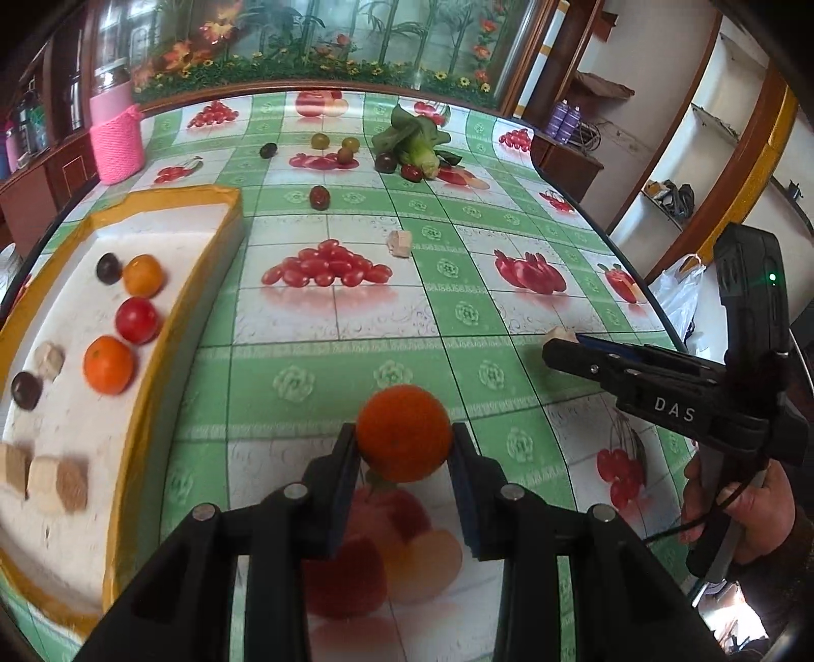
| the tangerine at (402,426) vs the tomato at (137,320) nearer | The tangerine. |
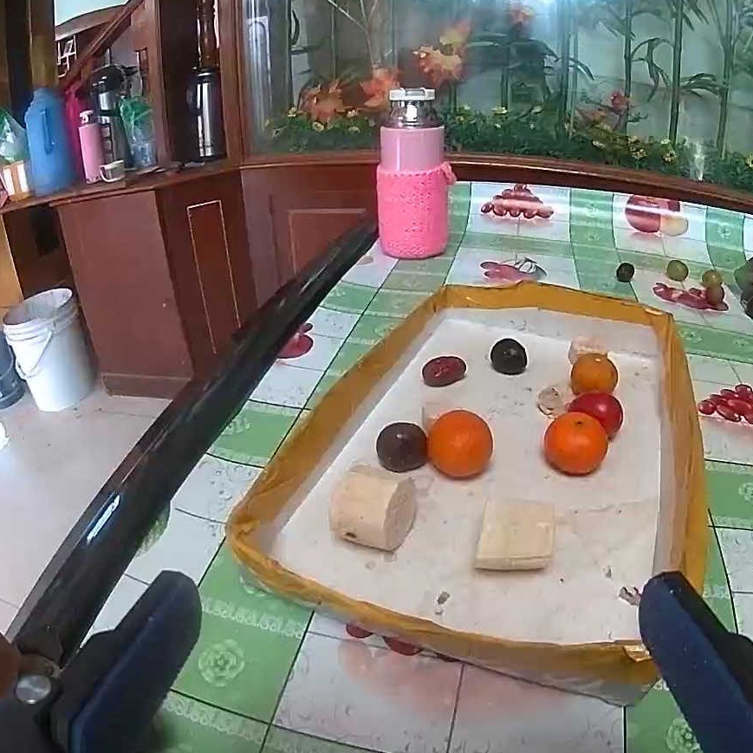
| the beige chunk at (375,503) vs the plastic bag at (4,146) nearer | The beige chunk. |
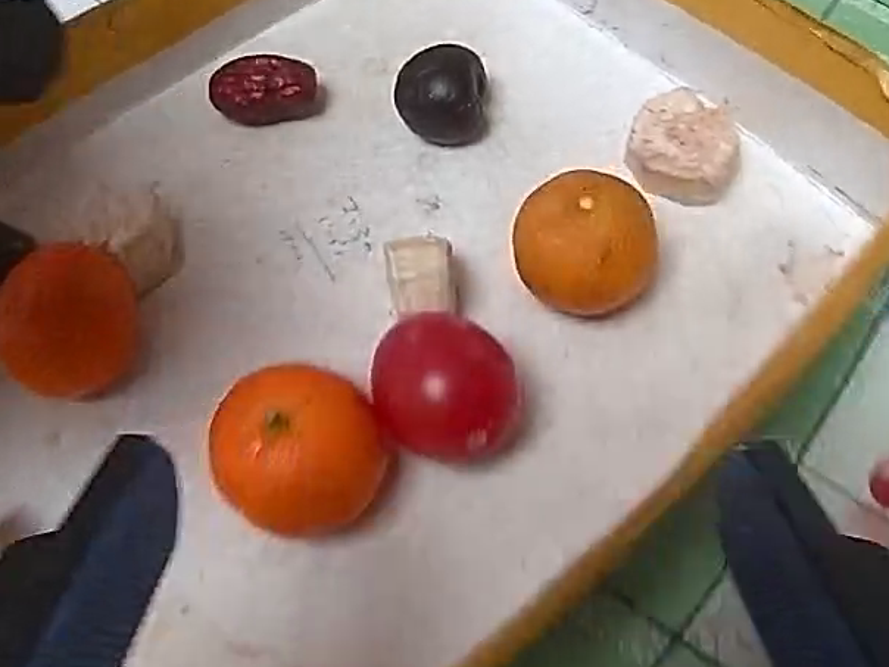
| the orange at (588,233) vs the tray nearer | The tray. |
